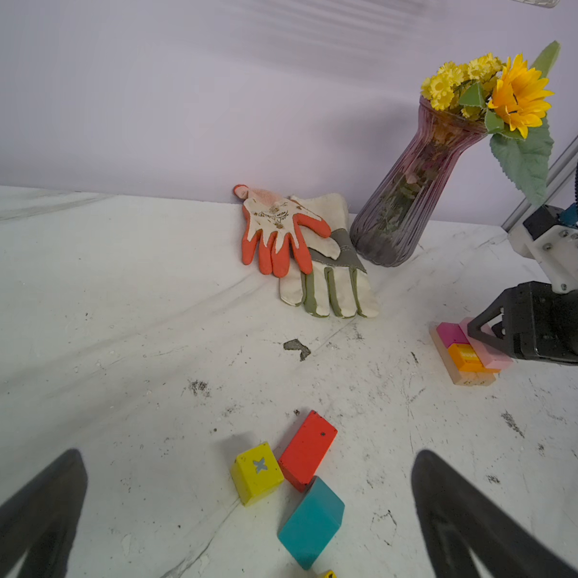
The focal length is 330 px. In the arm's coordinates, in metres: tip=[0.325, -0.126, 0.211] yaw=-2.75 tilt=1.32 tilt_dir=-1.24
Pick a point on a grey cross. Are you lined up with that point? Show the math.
Grey cross: pixel (260, 463)
Where the gripper would land, going straight down: below the image
Gap right in the image ~ 0.044 m
Gap up in the image ~ 0.067 m
Image right, in the arm's axes = (cos(yaw), sin(yaw)) = (cos(-2.75), sin(-2.75)) = (-0.924, -0.382)
Image up, in the arm's axes = (-sin(yaw), cos(yaw)) = (0.382, -0.924)
Move = gap right * image right + gap up * image up = 0.044 * (-0.924, -0.382) + 0.067 * (0.382, -0.924) = (-0.015, -0.079) m
New position = tip + move = (0.325, -0.126) + (-0.015, -0.079) = (0.310, -0.205) m
Distance to move = sqrt((-0.015)**2 + (-0.079)**2) = 0.080 m
Lined up (within 0.02 m)? 0.080 >= 0.02, so no
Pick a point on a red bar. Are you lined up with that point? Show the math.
Red bar: pixel (308, 449)
Where the gripper would land, going straight down: below the image
Gap right in the image ~ 0.091 m
Gap up in the image ~ 0.087 m
Image right, in the arm's axes = (cos(yaw), sin(yaw)) = (cos(-2.75), sin(-2.75)) = (-0.924, -0.382)
Image up, in the arm's axes = (-sin(yaw), cos(yaw)) = (0.382, -0.924)
Move = gap right * image right + gap up * image up = 0.091 * (-0.924, -0.382) + 0.087 * (0.382, -0.924) = (-0.051, -0.115) m
New position = tip + move = (0.325, -0.126) + (-0.051, -0.115) = (0.274, -0.241) m
Distance to move = sqrt((-0.051)**2 + (-0.115)**2) = 0.126 m
Lined up (within 0.02 m)? 0.126 >= 0.02, so no
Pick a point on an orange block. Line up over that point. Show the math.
Orange block: pixel (466, 358)
Where the gripper would land, going straight down: below the image
Gap right in the image ~ 0.298 m
Gap up in the image ~ 0.194 m
Image right, in the arm's axes = (cos(yaw), sin(yaw)) = (cos(-2.75), sin(-2.75)) = (-0.924, -0.382)
Image up, in the arm's axes = (-sin(yaw), cos(yaw)) = (0.382, -0.924)
Move = gap right * image right + gap up * image up = 0.298 * (-0.924, -0.382) + 0.194 * (0.382, -0.924) = (-0.201, -0.293) m
New position = tip + move = (0.325, -0.126) + (-0.201, -0.293) = (0.124, -0.419) m
Distance to move = sqrt((-0.201)**2 + (-0.293)**2) = 0.355 m
Lined up before the move (within 0.02 m)? 0.355 >= 0.02, so no
